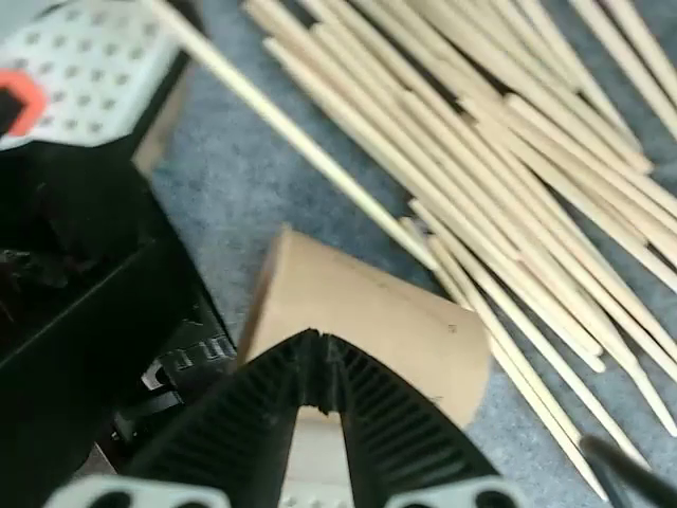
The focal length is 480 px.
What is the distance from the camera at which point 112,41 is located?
173mm

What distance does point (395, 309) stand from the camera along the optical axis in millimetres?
171

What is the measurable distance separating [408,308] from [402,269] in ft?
0.14

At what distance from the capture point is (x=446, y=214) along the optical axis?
194 mm

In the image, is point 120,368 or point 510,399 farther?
point 510,399

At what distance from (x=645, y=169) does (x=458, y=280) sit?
8.4 centimetres

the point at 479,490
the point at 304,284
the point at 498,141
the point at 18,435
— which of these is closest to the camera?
the point at 479,490

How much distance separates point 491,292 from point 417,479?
0.458 feet

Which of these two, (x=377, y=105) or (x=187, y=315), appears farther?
(x=187, y=315)

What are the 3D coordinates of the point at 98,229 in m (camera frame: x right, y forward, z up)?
(-0.111, 0.212, 0.011)

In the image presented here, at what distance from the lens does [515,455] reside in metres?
0.24

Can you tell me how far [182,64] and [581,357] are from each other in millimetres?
214

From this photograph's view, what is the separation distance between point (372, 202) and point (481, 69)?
6.4 centimetres

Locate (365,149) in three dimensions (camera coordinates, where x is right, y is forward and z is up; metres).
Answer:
(0.006, 0.193, 0.043)

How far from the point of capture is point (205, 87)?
0.611 feet

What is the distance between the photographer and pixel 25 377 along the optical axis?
12.7cm

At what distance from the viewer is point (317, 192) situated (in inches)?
7.90

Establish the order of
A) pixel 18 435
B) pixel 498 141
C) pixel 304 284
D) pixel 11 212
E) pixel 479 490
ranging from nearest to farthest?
pixel 479 490, pixel 18 435, pixel 304 284, pixel 498 141, pixel 11 212

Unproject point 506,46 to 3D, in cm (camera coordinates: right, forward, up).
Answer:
(5.6, 17.3, 7.5)

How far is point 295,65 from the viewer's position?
0.17 metres

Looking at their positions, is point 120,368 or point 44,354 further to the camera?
point 120,368

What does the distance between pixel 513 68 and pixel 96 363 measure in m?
0.18

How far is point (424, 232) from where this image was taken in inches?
7.97
